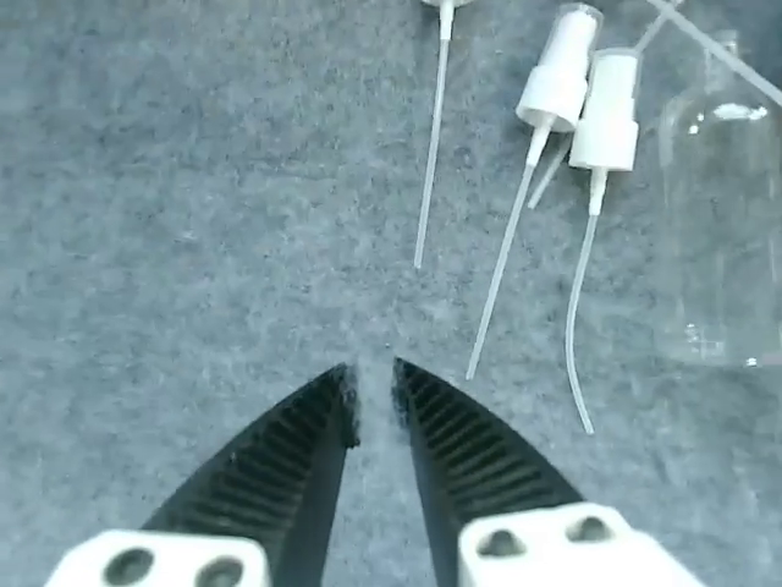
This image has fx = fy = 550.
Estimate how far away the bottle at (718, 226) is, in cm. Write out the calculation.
True span ≈ 11.7 cm
Endpoints: (718, 60), (718, 365)
Span in the image = 365 − 60 = 305 px
Depth = focal length × true span ÷ span in the image = 550 × 11.7 ÷ 305 = 21.1 cm
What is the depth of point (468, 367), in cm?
23.8
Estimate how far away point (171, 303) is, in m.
0.256
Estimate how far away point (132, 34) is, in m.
0.250
